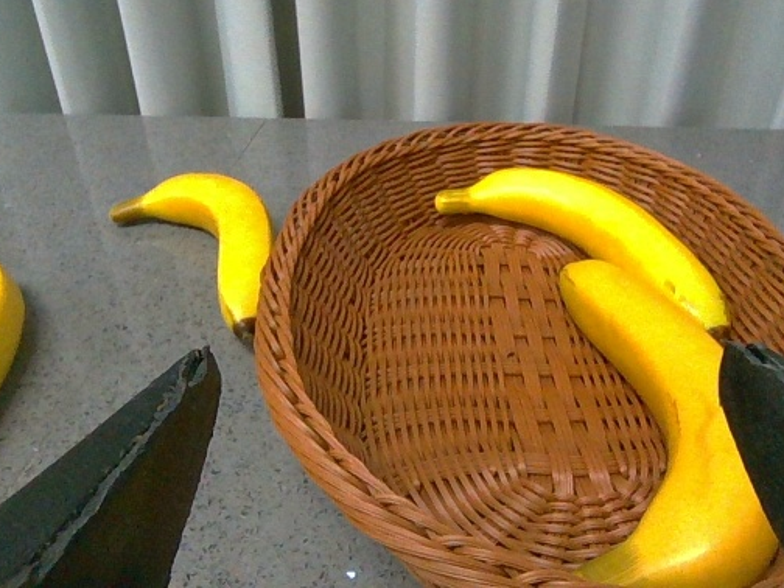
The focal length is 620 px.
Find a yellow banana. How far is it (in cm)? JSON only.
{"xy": [567, 206], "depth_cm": 39.0}
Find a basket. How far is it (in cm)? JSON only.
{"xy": [436, 389], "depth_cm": 29.5}
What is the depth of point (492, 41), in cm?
63.5
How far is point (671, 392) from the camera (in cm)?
24.8
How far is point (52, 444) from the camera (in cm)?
28.0
